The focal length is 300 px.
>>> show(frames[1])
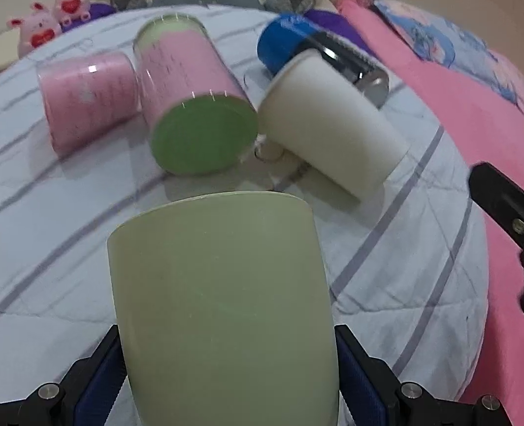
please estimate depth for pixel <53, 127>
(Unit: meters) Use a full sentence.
The camera sees pixel <53, 127> at a depth of 0.157 m.
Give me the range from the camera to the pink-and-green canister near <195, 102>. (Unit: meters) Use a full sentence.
The estimated depth of the pink-and-green canister near <195, 102> from the camera is 0.149 m.
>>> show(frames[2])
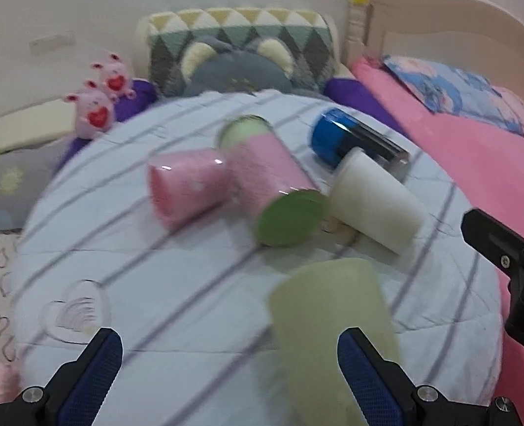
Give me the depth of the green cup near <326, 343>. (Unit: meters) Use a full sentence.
In this image, the depth of the green cup near <326, 343> is roughly 0.150 m.
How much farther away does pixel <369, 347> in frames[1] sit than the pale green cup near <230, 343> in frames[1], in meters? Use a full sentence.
Taking the pale green cup near <230, 343> in frames[1] as the reference, pixel <369, 347> in frames[1] is farther away by 0.079 m.
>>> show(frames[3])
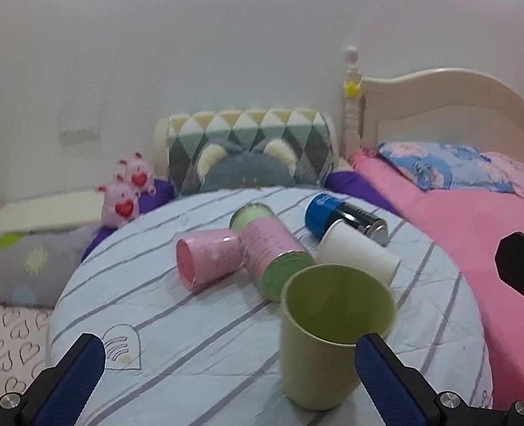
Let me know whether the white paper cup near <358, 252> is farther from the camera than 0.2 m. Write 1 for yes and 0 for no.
1
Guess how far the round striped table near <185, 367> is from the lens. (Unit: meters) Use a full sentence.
The round striped table near <185, 367> appears at a camera distance of 0.239 m.
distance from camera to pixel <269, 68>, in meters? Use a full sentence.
Pixel <269, 68> is at a depth of 1.224 m.
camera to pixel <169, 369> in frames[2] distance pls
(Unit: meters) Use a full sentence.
Along the camera's viewing axis, pixel <169, 369> in frames[2] is 0.184 m out.
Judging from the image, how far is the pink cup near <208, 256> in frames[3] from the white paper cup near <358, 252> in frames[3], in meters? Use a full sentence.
A straight line from the pink cup near <208, 256> in frames[3] to the white paper cup near <358, 252> in frames[3] would be 0.166 m long.
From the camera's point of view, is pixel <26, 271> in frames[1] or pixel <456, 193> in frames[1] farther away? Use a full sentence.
Of pixel <456, 193> in frames[1] and pixel <26, 271> in frames[1], the camera is farther from pixel <456, 193> in frames[1].
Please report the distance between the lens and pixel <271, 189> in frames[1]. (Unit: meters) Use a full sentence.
The camera is separated from pixel <271, 189> in frames[1] by 0.197 m.
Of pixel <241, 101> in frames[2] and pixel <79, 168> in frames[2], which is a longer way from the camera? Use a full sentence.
Of pixel <241, 101> in frames[2] and pixel <79, 168> in frames[2], the more distant from the viewpoint is pixel <241, 101> in frames[2].
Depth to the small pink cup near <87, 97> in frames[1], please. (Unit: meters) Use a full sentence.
Looking through the camera, the small pink cup near <87, 97> in frames[1] is about 0.166 m away.
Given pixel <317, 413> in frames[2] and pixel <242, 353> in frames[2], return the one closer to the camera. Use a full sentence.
Out of pixel <317, 413> in frames[2] and pixel <242, 353> in frames[2], closest to the camera is pixel <317, 413> in frames[2].
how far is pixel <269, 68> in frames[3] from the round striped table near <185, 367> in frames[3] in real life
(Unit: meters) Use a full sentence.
Pixel <269, 68> in frames[3] lies at a distance from the round striped table near <185, 367> in frames[3] of about 1.253 m.
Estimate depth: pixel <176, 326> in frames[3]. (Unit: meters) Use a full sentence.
The distance between the lens and pixel <176, 326> in frames[3] is 0.287 m.
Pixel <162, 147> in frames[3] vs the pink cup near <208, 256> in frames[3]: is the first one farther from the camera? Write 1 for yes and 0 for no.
1
